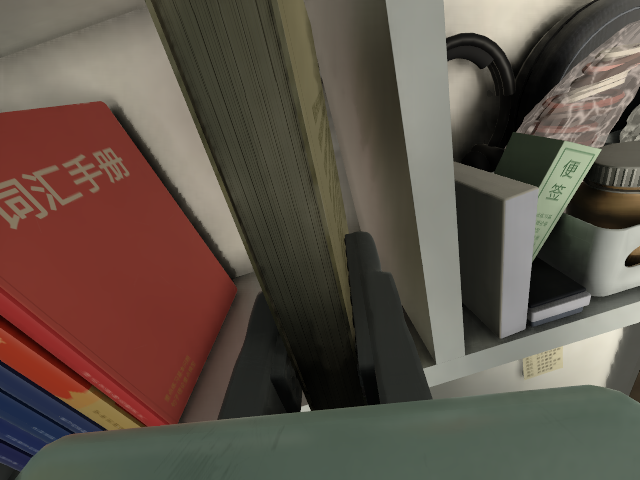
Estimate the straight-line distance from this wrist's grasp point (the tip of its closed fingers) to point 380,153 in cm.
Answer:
8.5

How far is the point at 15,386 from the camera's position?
0.195 metres

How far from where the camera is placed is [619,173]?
8.25 inches

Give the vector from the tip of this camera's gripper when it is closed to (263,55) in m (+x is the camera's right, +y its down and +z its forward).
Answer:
(-0.011, -0.020, -0.097)

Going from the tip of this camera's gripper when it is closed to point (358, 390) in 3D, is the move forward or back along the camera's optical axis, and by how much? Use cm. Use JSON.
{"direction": "back", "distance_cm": 5.9}

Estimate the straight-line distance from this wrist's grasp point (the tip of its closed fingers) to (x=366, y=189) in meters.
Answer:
0.155

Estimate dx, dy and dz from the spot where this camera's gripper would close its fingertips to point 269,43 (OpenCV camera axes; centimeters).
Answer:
(-1.0, -2.1, -9.7)

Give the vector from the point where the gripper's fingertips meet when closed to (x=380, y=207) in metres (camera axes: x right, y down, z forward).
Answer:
(0.048, -0.023, 0.107)

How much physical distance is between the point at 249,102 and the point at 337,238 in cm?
3.9

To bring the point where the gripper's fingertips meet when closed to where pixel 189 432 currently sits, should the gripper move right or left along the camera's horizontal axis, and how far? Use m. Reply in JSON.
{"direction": "left", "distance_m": 0.023}

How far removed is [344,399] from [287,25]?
84 millimetres

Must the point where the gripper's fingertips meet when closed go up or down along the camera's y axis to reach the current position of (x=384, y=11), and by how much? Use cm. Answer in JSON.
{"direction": "up", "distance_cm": 9.0}

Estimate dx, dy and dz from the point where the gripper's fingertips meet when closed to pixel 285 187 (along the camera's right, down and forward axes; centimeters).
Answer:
(-0.9, -0.4, -8.8)

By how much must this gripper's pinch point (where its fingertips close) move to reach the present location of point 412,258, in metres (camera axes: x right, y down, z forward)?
(0.060, 0.017, 0.060)

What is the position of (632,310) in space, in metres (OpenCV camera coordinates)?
(0.250, 0.056, 0.225)

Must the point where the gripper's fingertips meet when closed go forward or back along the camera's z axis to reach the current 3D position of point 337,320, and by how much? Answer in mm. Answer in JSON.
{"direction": "back", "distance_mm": 72}

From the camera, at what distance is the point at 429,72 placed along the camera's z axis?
12.7 centimetres

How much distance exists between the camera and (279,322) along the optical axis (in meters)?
0.063

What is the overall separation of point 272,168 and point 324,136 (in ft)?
0.182

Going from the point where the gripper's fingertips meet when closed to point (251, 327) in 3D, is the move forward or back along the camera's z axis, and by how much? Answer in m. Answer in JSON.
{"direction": "back", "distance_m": 0.057}
